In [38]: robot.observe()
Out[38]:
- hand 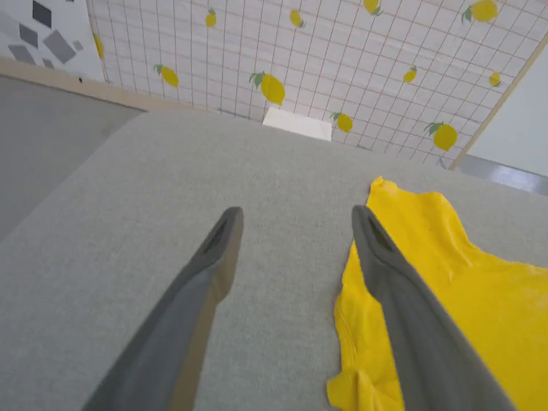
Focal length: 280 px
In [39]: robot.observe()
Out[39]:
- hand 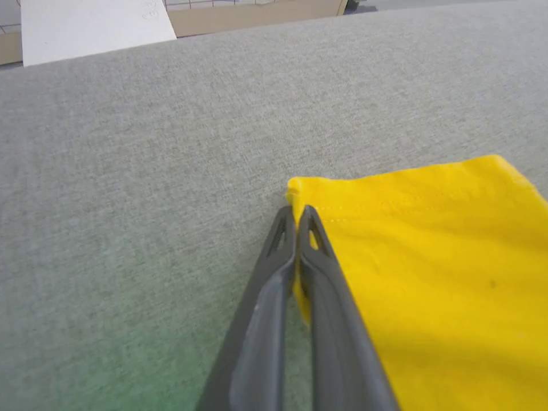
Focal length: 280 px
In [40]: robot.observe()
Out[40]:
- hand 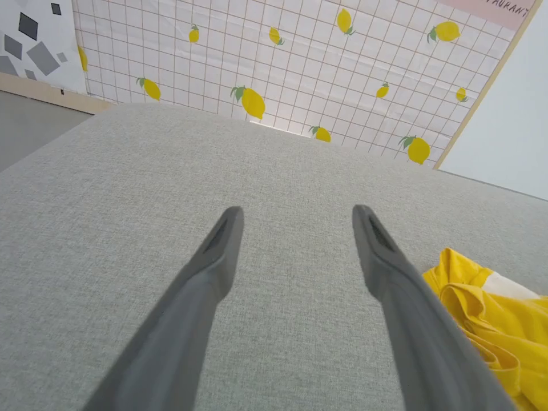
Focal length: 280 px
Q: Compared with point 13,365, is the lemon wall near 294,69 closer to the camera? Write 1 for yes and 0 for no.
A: 0
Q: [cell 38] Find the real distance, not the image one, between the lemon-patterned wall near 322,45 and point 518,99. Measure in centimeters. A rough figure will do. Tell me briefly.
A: From the lemon-patterned wall near 322,45 to point 518,99 it is 76 cm.
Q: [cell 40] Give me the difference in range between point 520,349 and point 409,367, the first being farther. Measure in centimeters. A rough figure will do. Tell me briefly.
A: From the viewpoint, point 520,349 is farther than point 409,367 by approximately 11 cm.
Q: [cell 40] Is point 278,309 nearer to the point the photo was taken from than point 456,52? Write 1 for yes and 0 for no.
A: 1
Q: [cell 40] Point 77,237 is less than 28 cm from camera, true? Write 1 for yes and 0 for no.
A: 1
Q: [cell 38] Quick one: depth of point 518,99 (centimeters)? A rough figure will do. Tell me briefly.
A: Point 518,99 is at a depth of 91 cm.
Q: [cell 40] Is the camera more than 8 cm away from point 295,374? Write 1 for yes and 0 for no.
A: 1
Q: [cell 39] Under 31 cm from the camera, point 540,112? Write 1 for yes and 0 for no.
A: 1
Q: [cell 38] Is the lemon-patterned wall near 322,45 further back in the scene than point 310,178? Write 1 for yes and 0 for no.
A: 1
